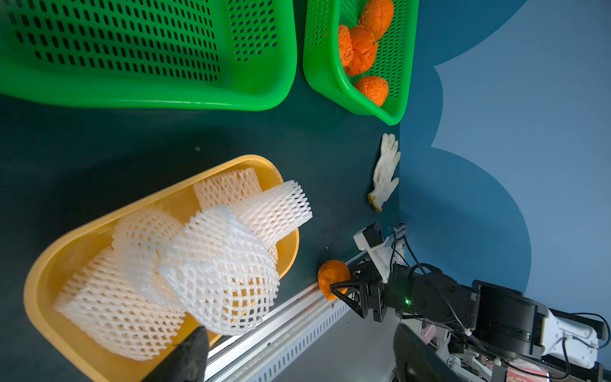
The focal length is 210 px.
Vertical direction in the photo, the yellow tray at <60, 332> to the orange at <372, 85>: up.
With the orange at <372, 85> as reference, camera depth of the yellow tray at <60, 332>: closer.
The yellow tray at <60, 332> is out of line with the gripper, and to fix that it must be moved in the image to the right.
